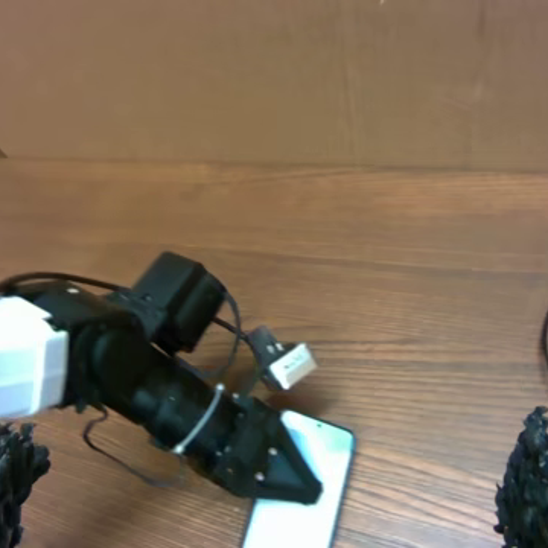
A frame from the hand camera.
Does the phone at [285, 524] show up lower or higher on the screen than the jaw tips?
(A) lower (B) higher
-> A
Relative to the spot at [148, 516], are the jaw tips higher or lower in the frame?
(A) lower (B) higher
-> B
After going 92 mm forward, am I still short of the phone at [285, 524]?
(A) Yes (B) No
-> A
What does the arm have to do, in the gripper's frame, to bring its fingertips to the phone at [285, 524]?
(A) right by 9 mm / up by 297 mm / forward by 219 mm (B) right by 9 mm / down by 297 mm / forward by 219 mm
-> B
